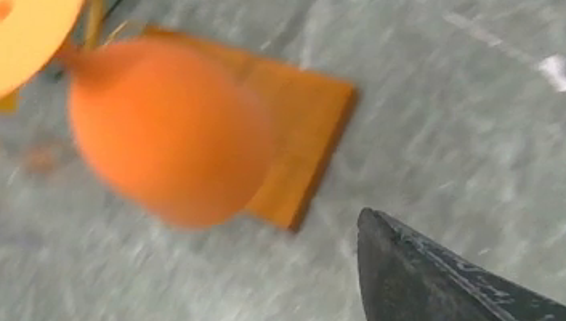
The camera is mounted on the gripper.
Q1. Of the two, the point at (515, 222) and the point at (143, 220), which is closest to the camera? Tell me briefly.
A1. The closer one is the point at (515, 222).

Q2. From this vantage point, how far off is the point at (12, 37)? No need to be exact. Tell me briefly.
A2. About 9in from the camera.

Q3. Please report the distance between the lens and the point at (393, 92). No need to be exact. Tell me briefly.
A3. Around 21in.

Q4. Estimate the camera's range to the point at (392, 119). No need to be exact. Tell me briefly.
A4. Maybe 21in.

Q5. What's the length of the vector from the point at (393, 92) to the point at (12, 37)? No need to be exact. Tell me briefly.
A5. Roughly 14in.

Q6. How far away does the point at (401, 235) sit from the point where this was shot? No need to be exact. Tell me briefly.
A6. 5in or so.

